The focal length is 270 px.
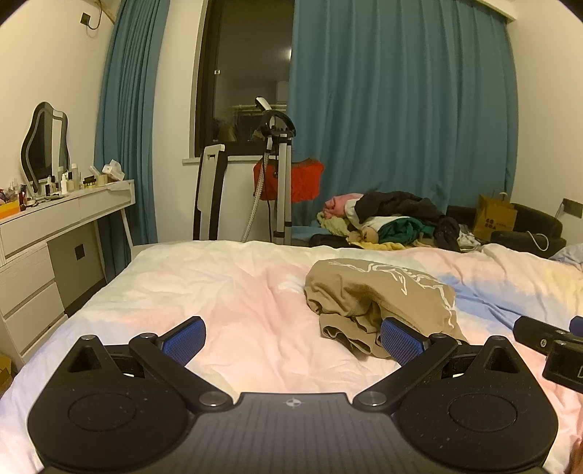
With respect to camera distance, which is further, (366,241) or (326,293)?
(366,241)

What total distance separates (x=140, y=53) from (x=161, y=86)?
31.8 centimetres

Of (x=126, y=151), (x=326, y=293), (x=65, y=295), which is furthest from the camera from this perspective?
(x=126, y=151)

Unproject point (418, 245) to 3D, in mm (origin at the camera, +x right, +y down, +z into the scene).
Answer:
(631, -42, 1278)

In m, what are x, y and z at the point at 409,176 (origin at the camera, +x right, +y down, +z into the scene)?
(0.742, -0.495, 1.589)

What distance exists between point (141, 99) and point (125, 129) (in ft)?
0.738

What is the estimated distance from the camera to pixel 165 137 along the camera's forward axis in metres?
1.557

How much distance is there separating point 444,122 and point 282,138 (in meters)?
1.180

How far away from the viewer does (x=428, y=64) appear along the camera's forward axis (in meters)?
1.289

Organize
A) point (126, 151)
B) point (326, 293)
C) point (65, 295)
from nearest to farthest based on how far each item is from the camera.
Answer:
point (326, 293)
point (65, 295)
point (126, 151)

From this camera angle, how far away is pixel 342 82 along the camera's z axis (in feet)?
4.596

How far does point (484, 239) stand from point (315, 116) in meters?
1.316

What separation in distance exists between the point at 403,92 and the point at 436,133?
0.345 m

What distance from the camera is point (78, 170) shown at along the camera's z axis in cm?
118.0

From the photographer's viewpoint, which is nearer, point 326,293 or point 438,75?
point 326,293

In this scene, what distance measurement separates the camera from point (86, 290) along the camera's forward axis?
1.421 m

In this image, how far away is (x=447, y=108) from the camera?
139.9cm

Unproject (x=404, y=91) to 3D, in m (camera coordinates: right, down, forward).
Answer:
(0.695, -1.018, 1.388)

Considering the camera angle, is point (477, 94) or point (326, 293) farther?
point (477, 94)

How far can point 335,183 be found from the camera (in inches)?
62.92

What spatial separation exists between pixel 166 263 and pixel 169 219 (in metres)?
1.342

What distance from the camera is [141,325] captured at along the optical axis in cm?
35.2

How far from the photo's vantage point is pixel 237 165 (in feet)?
5.358
